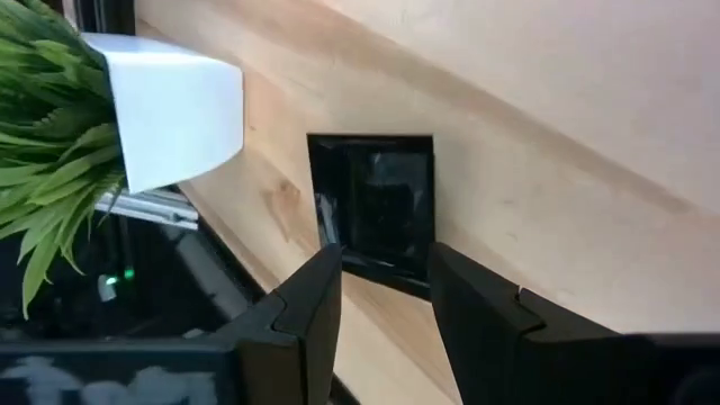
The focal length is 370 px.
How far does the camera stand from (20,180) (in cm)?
13.8

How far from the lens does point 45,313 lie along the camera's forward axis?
0.409 meters

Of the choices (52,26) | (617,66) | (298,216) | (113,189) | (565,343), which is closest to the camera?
(565,343)

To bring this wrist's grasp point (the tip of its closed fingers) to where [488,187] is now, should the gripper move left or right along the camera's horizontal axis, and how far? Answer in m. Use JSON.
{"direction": "right", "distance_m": 0.035}

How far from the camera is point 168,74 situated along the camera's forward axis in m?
0.169

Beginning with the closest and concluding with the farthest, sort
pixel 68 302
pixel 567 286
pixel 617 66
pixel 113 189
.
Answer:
pixel 617 66 < pixel 567 286 < pixel 113 189 < pixel 68 302

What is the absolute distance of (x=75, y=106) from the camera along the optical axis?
0.143 metres

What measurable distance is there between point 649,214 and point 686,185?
0.011 meters

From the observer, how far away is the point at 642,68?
0.295 ft

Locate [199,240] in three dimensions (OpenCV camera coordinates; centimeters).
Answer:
(-13.3, 3.4, 30.8)

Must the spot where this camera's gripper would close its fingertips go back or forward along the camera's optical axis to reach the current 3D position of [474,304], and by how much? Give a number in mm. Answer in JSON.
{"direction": "back", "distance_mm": 33}

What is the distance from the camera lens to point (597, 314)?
113 millimetres

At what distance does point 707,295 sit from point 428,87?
0.099 m

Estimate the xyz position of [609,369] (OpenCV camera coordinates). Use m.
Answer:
(0.029, 0.020, 0.042)

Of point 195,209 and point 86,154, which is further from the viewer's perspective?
point 195,209

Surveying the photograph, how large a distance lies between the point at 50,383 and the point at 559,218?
12.1cm

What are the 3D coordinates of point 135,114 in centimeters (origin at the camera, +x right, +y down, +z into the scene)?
(-9.9, -3.8, 16.1)

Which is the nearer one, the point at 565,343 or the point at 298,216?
the point at 565,343

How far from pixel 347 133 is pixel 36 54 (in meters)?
0.119

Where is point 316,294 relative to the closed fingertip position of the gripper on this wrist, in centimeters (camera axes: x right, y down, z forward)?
(-1.9, 0.0, -3.7)

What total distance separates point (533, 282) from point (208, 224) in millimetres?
246

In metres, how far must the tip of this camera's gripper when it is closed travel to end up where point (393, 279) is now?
0.051

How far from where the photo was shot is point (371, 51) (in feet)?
0.469

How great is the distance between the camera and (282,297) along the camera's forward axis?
71mm

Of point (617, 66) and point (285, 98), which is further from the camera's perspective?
point (285, 98)

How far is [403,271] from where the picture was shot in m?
0.153

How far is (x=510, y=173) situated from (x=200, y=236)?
0.859ft
